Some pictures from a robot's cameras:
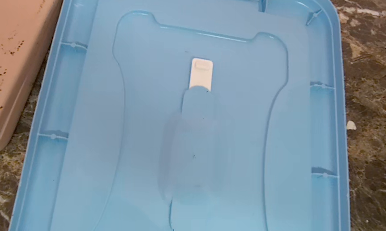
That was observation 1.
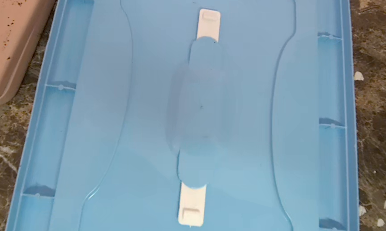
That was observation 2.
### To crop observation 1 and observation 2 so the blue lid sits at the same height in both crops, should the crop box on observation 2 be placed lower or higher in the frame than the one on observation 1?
Higher.

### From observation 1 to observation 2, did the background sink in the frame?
No.

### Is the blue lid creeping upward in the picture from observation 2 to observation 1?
No.

